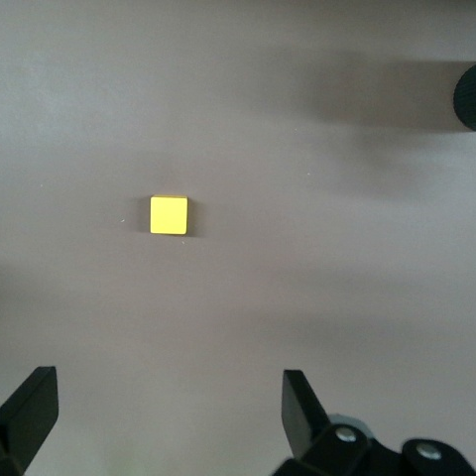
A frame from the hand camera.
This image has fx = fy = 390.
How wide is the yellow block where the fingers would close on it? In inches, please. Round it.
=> 2 inches
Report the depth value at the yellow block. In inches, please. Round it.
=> 21 inches
